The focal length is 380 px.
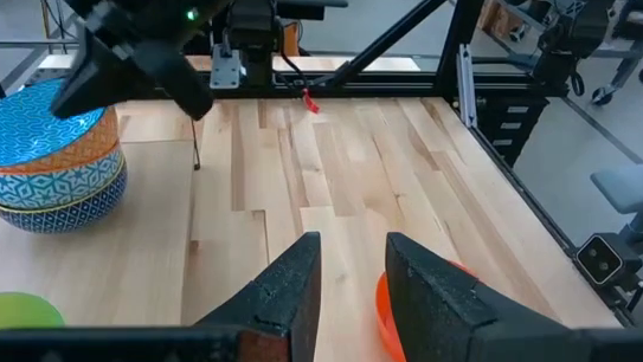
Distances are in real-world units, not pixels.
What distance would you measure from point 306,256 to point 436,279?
29 millimetres

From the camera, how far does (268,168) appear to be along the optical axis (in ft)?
1.80

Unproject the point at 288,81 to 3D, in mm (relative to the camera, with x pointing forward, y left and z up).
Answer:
(717, 62, 187)

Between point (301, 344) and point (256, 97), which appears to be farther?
point (256, 97)

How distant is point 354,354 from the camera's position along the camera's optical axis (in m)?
0.36

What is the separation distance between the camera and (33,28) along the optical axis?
2823 mm

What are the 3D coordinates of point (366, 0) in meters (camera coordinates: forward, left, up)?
(3.835, -0.450, 1.808)

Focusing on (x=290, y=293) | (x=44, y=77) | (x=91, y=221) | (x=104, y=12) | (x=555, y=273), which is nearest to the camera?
(x=290, y=293)

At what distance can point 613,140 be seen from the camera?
7.687 ft

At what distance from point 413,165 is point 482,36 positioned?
135.72 inches

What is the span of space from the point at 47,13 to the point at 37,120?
3.237 ft

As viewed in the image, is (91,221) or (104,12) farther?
(91,221)

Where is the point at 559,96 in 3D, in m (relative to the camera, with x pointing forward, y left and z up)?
(0.809, -0.504, 0.179)

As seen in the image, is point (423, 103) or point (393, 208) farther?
point (423, 103)

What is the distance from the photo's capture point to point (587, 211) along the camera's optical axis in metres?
1.83

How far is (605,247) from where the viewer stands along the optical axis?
422 millimetres

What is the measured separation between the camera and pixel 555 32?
73.8 cm

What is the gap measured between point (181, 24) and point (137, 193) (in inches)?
8.18

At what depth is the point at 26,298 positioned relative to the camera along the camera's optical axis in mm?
262

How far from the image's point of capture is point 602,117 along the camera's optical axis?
253.7cm

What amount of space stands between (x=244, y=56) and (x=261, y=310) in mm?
652

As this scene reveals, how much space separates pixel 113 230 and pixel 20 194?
0.298 feet

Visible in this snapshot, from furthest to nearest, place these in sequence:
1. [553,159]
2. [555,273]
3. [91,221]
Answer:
[553,159], [555,273], [91,221]
